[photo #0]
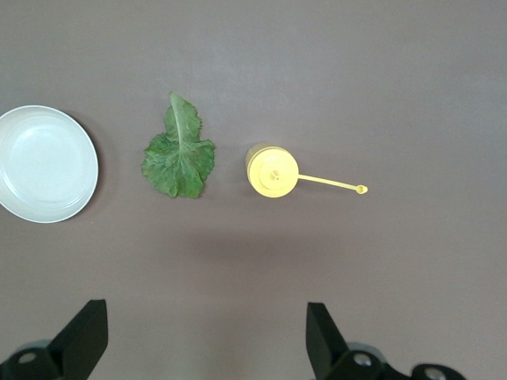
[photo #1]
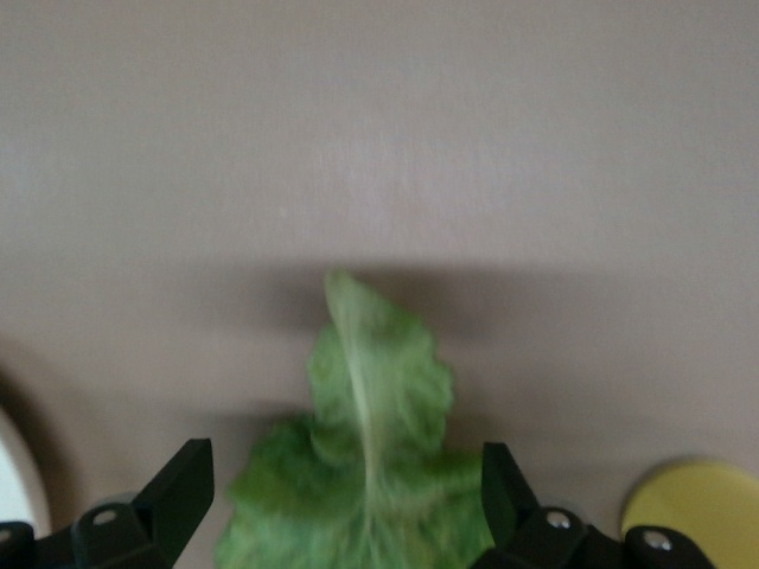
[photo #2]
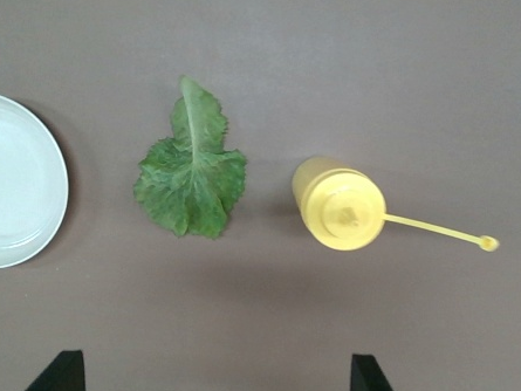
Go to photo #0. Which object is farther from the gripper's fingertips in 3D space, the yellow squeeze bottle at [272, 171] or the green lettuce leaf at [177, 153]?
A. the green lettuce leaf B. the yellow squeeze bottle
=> A
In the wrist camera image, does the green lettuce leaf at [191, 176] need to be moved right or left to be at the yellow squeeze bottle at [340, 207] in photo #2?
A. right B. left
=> A
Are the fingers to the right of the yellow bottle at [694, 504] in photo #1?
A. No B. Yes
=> A
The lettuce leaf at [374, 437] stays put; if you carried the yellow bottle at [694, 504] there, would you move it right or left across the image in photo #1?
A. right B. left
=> B
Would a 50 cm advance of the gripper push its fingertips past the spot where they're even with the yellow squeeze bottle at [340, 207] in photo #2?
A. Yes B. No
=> A
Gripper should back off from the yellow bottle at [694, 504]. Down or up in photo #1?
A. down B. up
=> B
